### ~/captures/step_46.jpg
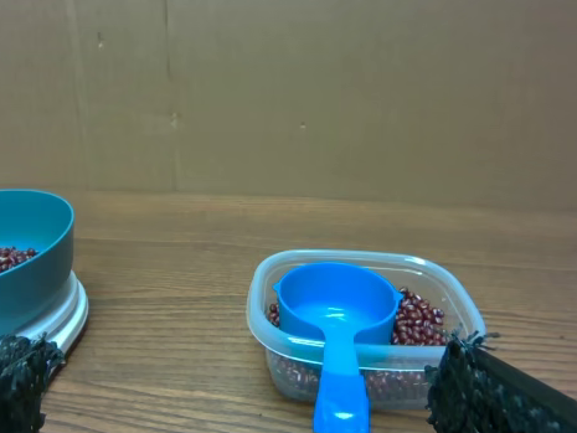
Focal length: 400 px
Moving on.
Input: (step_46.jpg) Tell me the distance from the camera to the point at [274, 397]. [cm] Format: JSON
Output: {"answer_cm": 30.4}
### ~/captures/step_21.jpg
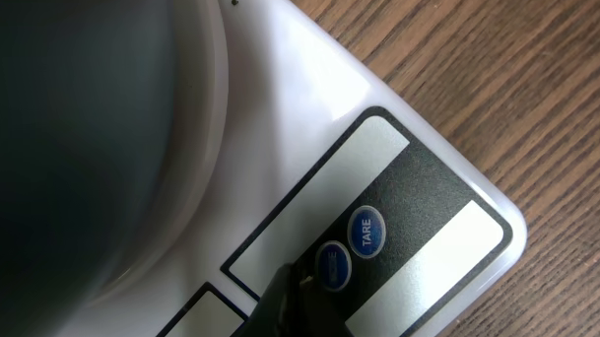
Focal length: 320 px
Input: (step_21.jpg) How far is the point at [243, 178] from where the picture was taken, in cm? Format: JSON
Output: {"answer_cm": 9.6}
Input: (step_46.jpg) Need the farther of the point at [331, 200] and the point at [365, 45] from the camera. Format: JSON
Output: {"answer": "point at [331, 200]"}
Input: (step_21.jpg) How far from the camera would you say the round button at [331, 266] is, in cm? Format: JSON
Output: {"answer_cm": 9.6}
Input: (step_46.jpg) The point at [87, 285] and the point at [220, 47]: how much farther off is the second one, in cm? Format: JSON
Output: {"answer_cm": 14.1}
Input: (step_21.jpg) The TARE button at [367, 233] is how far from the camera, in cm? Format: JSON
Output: {"answer_cm": 9.4}
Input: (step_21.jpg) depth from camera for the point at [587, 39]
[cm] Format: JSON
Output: {"answer_cm": 9.8}
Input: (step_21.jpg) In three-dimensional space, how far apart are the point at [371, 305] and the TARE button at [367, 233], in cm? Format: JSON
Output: {"answer_cm": 2.3}
